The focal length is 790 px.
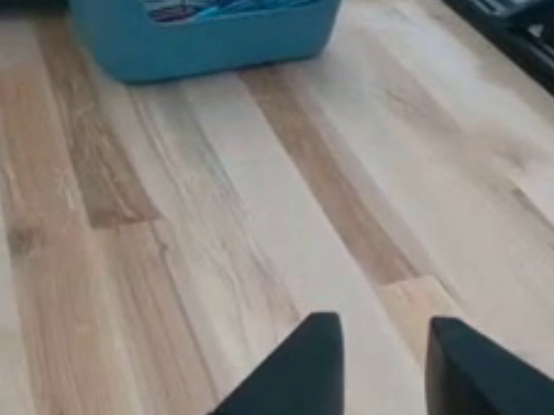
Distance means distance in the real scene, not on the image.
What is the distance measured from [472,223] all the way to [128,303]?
20.5 cm

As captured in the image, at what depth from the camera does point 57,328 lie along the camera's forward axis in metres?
0.379

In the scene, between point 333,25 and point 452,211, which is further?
point 333,25

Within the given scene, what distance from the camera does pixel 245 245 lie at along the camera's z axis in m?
0.435

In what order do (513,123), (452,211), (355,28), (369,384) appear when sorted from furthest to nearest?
(355,28)
(513,123)
(452,211)
(369,384)

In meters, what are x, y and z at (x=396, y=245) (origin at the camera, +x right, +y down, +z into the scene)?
(0.068, 0.021, 0.443)

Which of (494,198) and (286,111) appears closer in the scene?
(494,198)

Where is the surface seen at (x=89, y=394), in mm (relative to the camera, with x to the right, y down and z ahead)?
(-82, 82, 349)

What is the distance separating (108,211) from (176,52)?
0.148m

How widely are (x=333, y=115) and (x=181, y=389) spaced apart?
0.833 ft

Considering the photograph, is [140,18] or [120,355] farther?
[140,18]

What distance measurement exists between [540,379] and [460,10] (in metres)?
0.654

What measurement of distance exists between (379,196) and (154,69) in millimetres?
185

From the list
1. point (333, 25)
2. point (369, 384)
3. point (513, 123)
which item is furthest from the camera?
point (333, 25)

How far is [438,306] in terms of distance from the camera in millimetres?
407

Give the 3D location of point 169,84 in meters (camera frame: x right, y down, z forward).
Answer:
(-0.075, -0.087, 0.563)

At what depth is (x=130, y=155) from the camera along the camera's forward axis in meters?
0.493

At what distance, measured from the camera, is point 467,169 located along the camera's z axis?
0.508 m

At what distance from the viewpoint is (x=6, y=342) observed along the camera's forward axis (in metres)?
0.369

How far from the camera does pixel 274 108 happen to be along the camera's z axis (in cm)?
54.7

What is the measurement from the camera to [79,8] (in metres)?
0.544

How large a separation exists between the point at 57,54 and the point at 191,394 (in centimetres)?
32.6

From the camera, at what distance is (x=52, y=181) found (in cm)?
46.7
